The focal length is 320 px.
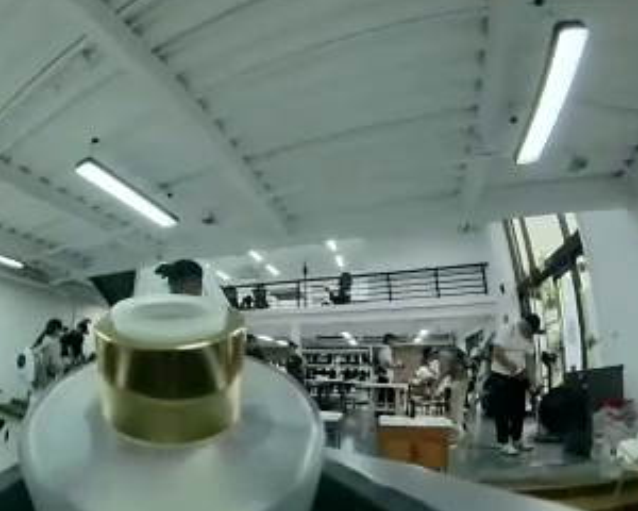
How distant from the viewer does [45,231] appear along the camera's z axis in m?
2.887

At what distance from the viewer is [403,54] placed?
1721 millimetres

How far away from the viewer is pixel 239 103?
74.24 inches

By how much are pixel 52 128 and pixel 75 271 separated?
286.5cm

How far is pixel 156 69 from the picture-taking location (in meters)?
1.415

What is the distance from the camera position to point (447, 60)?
5.830 ft

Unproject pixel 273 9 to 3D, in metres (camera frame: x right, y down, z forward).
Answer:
(-0.121, -1.169, 1.358)

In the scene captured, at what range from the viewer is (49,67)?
1.215 metres

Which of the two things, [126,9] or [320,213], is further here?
[320,213]

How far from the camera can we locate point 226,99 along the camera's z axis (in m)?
1.828

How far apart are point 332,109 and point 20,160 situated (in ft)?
8.087

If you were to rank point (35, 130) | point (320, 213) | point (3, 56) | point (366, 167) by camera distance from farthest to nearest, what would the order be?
point (320, 213)
point (366, 167)
point (35, 130)
point (3, 56)

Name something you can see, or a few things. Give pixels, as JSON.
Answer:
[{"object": "bottle", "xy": [169, 486]}]

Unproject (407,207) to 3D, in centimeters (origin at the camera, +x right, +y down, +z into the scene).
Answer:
(87.5, -46.6, 333.5)

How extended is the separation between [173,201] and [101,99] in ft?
4.474

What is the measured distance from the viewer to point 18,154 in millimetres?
1704

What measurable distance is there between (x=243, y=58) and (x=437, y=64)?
42.81 inches

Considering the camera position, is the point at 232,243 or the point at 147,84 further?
the point at 232,243
